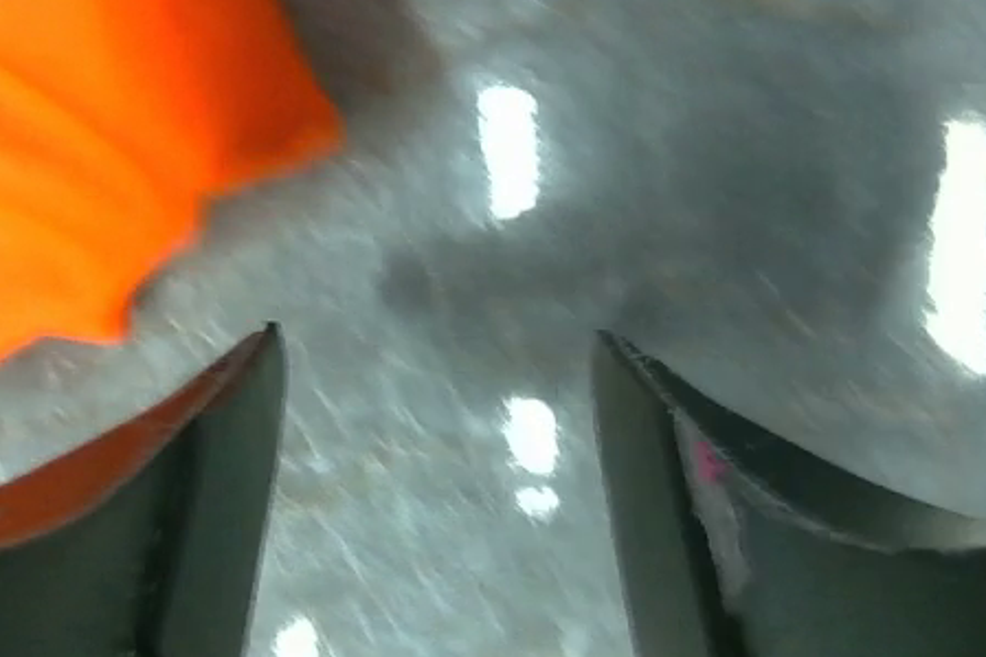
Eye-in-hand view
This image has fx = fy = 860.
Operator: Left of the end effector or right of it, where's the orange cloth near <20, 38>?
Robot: The answer is left.
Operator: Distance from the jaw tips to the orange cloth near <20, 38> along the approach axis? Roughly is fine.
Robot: Around 2 in forward.
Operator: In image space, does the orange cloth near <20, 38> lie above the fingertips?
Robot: Yes.
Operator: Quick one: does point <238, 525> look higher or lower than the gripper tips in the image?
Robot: In the image, point <238, 525> appears lower than the gripper tips.
